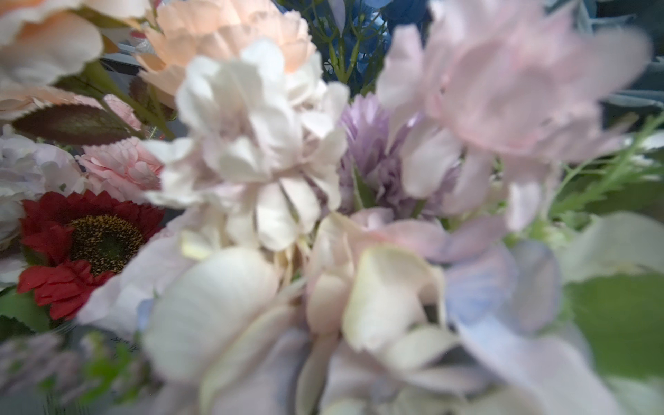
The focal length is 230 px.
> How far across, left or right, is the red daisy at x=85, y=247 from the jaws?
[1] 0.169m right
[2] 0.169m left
[2]
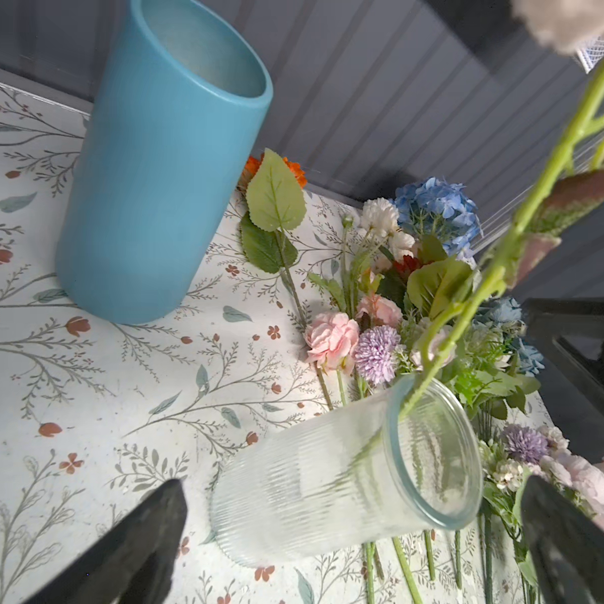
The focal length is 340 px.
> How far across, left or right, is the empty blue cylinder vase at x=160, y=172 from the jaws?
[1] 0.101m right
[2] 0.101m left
[2]
